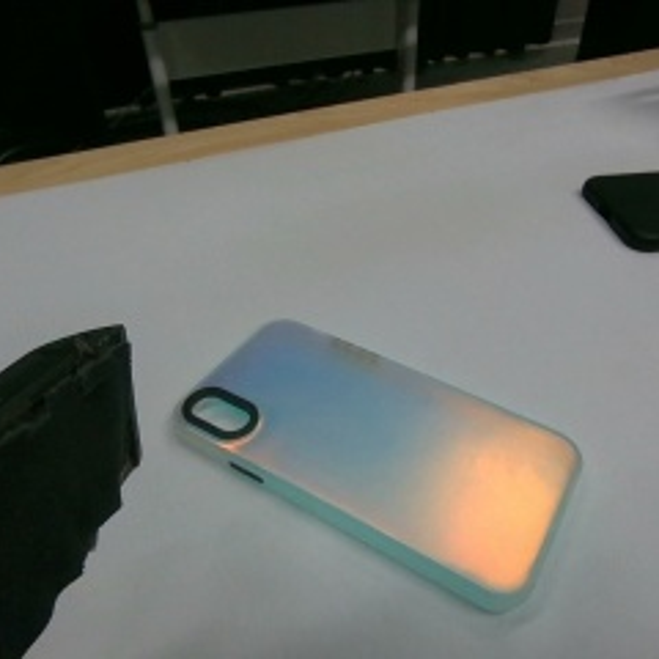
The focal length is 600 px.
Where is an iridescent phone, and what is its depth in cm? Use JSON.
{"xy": [410, 462], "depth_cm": 22.0}
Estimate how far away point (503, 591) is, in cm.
18.4
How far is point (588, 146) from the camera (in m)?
0.441
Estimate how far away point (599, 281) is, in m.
0.314
